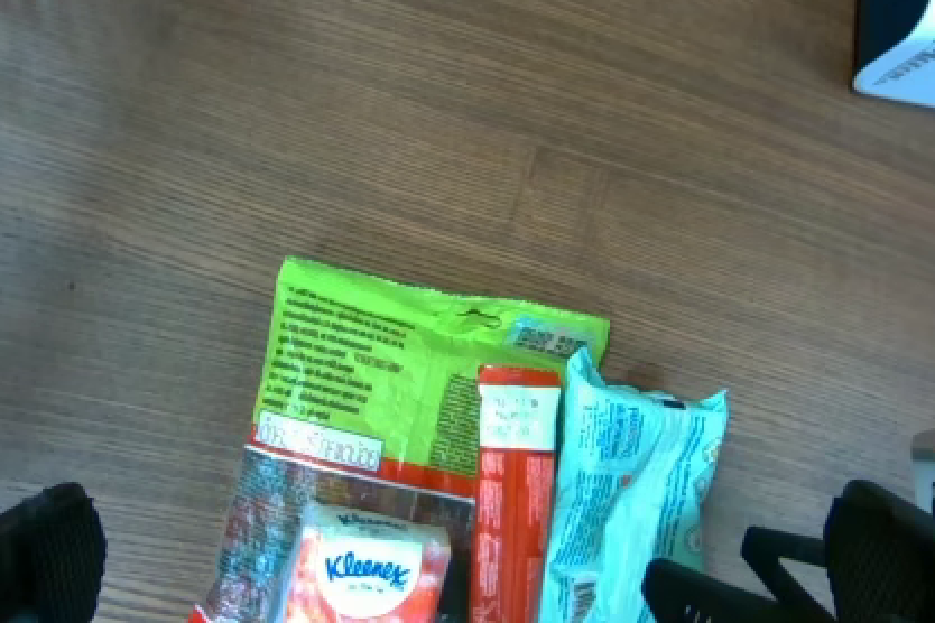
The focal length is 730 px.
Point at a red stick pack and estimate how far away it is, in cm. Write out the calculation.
Location: (514, 467)
Edges: (475, 516), (547, 518)
Span in pixels = sqrt((547 - 475)^2 + (518 - 516)^2) = 72 px
Real span ≈ 2.8 cm
Distance from the camera = focal length * real span / span in pixels = 730 * 2.8 / 72 = 28.4 cm
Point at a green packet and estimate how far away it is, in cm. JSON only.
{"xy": [380, 343], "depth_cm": 28.6}
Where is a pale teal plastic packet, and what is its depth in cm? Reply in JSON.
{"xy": [642, 440], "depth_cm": 28.9}
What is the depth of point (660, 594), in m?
0.267
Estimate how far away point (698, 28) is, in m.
0.354
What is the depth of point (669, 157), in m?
0.345
